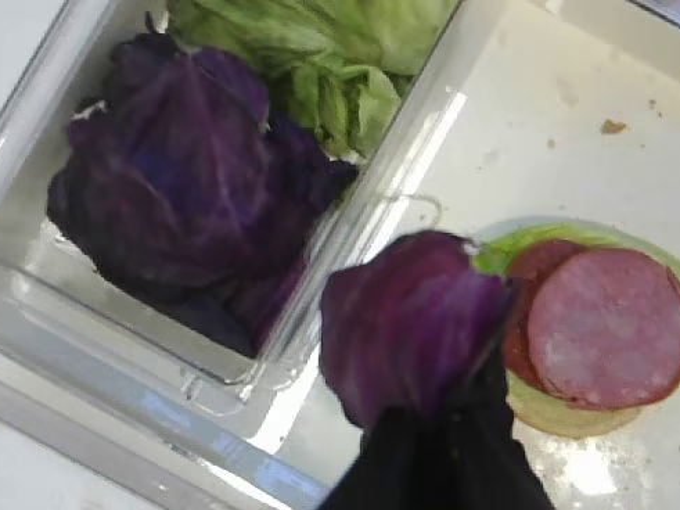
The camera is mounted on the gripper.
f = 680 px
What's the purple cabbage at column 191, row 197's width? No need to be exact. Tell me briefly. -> Something like 0.10 m.
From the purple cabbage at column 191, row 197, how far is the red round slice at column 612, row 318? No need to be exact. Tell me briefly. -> Best guess: 0.17 m.
